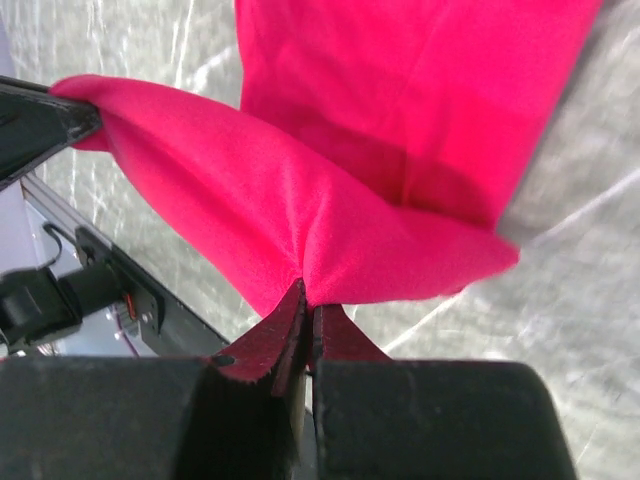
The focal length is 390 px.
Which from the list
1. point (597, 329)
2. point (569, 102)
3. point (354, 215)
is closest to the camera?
point (354, 215)

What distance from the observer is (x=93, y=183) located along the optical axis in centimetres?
50.2

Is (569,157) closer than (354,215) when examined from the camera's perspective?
No

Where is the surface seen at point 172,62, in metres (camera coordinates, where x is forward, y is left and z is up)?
(0.332, 0.132, 0.149)

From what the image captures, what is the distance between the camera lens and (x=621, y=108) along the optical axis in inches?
6.63

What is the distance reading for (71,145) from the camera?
8.14 inches

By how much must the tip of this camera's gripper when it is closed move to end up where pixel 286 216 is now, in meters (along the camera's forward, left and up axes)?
(0.000, 0.010, 0.027)

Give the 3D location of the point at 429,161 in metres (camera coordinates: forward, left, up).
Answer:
(0.214, -0.055, 0.042)

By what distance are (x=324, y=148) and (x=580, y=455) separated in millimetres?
242

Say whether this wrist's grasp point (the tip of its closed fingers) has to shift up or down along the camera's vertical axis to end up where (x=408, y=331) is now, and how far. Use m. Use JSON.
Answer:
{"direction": "down", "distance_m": 0.048}

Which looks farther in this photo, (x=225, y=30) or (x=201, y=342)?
(x=201, y=342)

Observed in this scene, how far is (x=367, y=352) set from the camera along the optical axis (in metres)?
0.080

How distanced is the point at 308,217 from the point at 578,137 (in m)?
0.136

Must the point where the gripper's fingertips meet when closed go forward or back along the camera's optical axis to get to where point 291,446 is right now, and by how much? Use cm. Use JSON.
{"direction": "back", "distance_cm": 7.9}

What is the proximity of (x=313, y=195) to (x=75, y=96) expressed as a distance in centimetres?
14.9

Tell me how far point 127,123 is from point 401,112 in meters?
0.144

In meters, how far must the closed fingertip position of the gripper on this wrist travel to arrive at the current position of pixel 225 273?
0.045

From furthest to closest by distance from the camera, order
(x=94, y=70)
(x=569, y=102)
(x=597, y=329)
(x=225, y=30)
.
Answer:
(x=94, y=70)
(x=225, y=30)
(x=597, y=329)
(x=569, y=102)

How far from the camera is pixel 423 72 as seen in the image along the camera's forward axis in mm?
203

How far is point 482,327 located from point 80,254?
0.572 meters

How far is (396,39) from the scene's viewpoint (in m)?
0.207

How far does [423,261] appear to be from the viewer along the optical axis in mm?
160

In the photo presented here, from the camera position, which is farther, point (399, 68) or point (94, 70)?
point (94, 70)

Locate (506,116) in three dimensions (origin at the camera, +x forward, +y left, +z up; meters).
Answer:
(0.186, -0.085, 0.058)

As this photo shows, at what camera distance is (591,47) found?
16.8 cm

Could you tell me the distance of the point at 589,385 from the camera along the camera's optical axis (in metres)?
0.216

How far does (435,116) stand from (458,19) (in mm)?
45
